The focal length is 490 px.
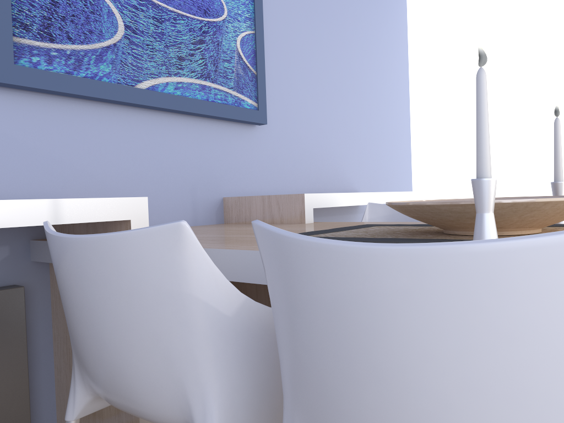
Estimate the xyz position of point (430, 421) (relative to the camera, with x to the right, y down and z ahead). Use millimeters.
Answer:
(150, 211, 491)

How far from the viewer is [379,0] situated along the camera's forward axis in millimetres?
3555

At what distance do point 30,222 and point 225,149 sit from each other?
124 centimetres

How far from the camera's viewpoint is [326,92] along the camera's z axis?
2978 mm

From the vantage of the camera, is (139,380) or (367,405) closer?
(367,405)

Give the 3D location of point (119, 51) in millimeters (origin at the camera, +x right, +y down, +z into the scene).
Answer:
(-586, -576, 1758)

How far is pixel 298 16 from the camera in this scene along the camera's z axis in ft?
9.05

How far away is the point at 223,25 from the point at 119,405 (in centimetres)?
174

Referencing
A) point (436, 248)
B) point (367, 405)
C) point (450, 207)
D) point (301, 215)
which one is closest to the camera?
point (436, 248)

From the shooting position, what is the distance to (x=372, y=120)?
344cm

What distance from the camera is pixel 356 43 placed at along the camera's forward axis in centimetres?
328

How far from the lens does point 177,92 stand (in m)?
1.96

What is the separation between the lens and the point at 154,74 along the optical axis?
1.88 meters

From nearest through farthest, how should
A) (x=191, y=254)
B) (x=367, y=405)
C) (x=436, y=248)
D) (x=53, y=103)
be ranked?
(x=436, y=248), (x=367, y=405), (x=191, y=254), (x=53, y=103)

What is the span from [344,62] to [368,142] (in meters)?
0.58

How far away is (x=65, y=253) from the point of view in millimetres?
858

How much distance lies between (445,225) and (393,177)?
2646 millimetres

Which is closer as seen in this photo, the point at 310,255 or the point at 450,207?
the point at 310,255

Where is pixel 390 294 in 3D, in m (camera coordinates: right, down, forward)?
(0.11, 0.08, 0.48)

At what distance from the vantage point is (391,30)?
372cm

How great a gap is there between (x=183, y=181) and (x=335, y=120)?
1.31 m

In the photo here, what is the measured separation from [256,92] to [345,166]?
0.99 metres

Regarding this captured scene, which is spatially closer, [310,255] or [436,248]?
[436,248]
